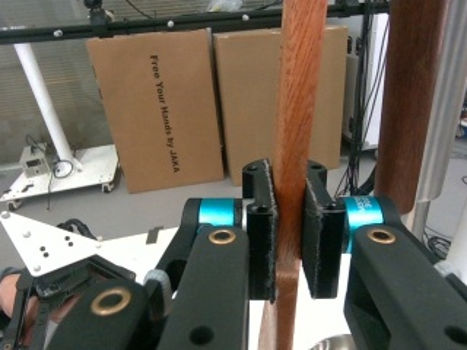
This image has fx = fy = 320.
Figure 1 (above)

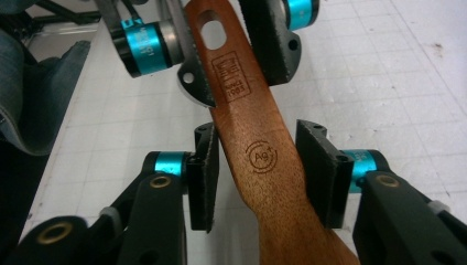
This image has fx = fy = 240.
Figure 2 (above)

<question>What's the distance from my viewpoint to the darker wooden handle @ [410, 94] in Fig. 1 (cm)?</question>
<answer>10.8cm.</answer>
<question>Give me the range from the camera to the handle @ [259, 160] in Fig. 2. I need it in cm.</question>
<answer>8.6cm.</answer>
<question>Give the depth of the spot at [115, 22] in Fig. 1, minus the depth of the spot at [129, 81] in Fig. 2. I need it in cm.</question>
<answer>85.7cm.</answer>
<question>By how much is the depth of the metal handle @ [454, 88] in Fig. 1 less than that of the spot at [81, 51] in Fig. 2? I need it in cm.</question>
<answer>14.2cm.</answer>
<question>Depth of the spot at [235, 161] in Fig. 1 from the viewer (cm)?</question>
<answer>202.5cm.</answer>
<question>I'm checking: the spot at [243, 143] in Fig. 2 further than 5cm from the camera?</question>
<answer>Yes.</answer>
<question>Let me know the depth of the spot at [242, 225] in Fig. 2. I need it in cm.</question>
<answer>11.7cm.</answer>
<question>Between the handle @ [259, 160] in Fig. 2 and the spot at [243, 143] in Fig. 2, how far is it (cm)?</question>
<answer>0.8cm.</answer>
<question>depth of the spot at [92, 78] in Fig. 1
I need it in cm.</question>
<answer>253.4cm.</answer>
